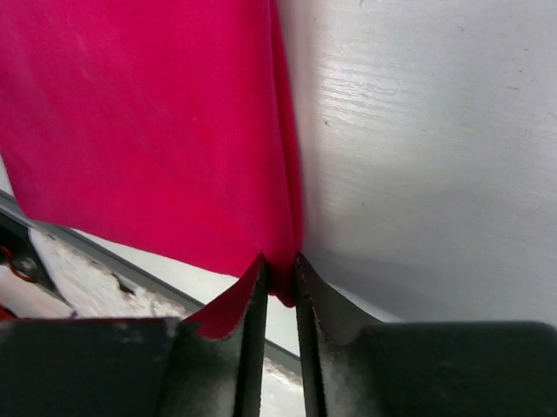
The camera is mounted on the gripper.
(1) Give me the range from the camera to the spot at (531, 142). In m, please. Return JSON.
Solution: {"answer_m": 0.085}
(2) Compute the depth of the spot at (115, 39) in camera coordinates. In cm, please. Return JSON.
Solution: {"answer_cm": 13.2}
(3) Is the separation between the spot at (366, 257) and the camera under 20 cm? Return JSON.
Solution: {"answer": true}
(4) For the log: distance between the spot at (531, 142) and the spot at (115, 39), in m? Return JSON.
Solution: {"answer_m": 0.146}
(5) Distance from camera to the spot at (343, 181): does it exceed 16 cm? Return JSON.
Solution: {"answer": false}
